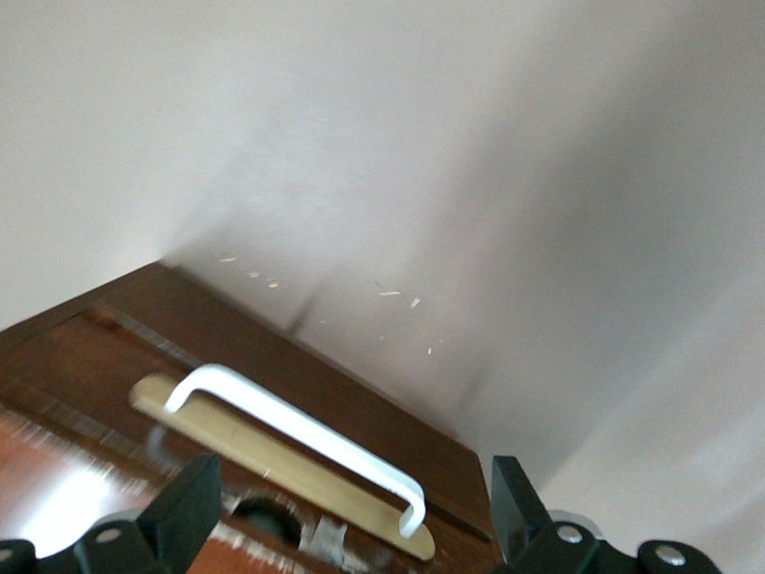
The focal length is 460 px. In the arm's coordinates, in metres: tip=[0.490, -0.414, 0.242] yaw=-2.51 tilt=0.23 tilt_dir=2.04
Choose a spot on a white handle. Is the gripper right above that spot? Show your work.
White handle: at (216, 379)
Going straight down, the gripper lands at: (384, 274)
Error right in the image ≈ -0.087 m
Error up in the image ≈ -0.013 m
Image right, in the arm's axes = (cos(yaw), sin(yaw)) = (cos(-2.51), sin(-2.51)) = (-0.807, -0.590)
Image up, in the arm's axes = (-sin(yaw), cos(yaw)) = (0.590, -0.807)
Move = error right · image right + error up · image up = -0.087 · (-0.807, -0.590) + (-0.013) · (0.590, -0.807) = (0.063, 0.062) m
New position = tip + move = (0.490, -0.414) + (0.063, 0.062) = (0.553, -0.352) m
Length of the move = √(0.063² + 0.062²) = 0.088 m
Lined up (within 0.02 m)? 0.088 ≥ 0.02, so no
